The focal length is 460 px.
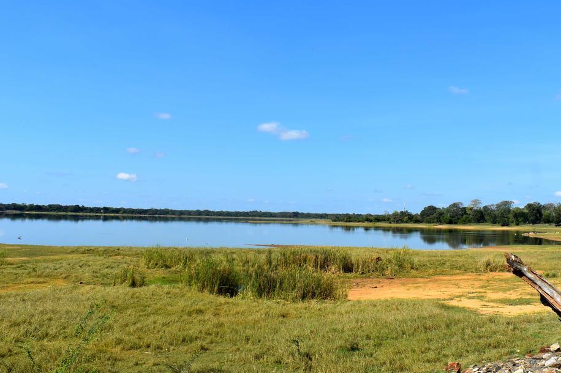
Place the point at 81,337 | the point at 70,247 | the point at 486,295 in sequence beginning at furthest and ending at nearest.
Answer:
1. the point at 70,247
2. the point at 486,295
3. the point at 81,337

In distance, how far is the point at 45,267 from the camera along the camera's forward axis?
24.0m

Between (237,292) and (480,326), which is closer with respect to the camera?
(480,326)

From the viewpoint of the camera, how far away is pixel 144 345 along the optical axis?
33.8 ft

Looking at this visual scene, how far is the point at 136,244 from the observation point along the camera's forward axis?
157 ft

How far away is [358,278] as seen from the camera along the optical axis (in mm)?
24147

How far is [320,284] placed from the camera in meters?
16.8

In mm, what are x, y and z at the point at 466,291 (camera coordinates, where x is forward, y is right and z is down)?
(17867, 7510, 4244)

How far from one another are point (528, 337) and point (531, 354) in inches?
60.9

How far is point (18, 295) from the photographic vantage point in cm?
1498

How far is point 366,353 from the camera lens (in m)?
9.18

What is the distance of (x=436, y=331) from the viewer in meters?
10.4

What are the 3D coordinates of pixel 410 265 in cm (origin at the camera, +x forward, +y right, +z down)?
(2721, 789, 477)

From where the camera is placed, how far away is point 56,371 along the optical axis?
276 inches

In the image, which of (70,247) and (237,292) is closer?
(237,292)

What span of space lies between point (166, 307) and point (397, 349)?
7313mm

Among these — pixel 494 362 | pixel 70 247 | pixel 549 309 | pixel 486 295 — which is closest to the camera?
pixel 494 362

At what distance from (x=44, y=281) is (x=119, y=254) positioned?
40.1ft

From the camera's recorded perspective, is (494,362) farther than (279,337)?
No

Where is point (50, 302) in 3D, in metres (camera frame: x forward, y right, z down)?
(13.80, -6.54, 3.32)

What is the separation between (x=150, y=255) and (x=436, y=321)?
19.4 m

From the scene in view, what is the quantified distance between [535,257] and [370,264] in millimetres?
12178

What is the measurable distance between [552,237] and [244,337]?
2732 inches
